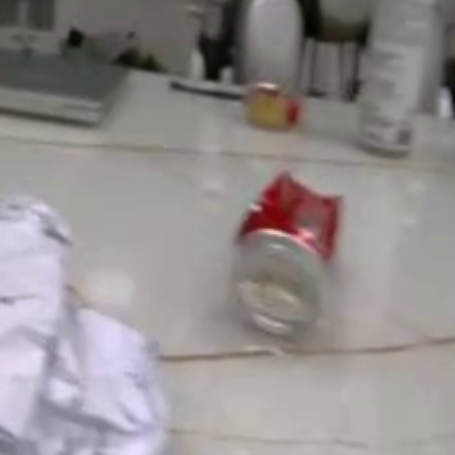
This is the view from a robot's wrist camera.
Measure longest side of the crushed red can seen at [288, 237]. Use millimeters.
around 87 mm
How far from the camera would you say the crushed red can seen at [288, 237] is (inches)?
around 12.4 in
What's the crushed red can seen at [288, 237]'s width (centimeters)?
around 4.4 cm
